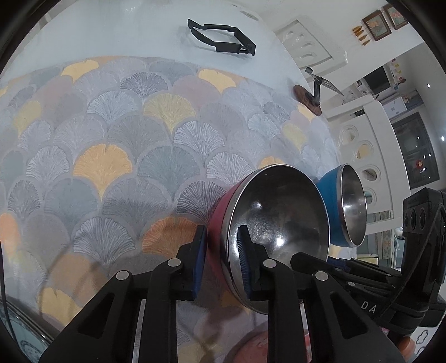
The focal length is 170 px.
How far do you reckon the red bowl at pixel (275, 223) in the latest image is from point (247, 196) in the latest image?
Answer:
0.046 m
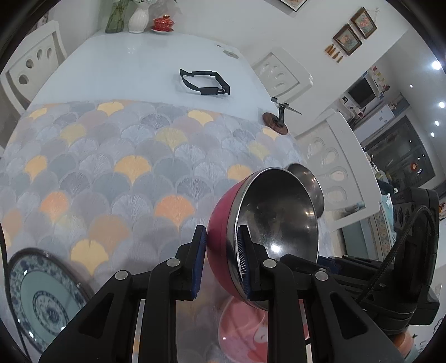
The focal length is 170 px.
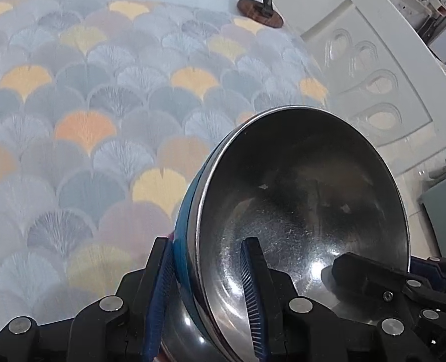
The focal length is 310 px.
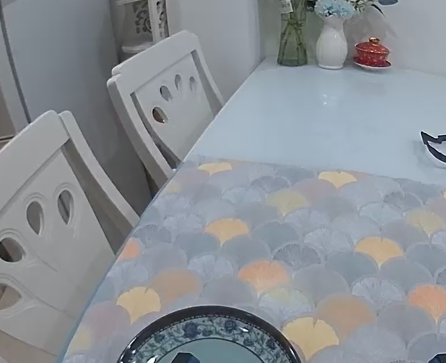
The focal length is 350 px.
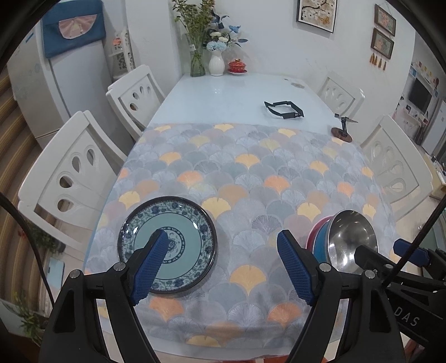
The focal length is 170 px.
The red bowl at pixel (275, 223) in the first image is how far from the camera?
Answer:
0.171 m
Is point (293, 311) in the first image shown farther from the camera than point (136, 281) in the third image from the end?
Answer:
no
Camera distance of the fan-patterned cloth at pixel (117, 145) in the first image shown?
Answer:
0.134 m
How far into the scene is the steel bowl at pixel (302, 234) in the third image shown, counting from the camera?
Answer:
0.171 m
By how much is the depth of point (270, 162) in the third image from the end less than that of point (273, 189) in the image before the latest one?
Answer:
0.345 m
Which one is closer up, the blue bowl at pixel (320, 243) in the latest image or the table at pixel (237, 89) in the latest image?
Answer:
the blue bowl
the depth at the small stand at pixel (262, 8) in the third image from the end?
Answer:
0.485 m
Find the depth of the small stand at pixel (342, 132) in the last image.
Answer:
0.485 m
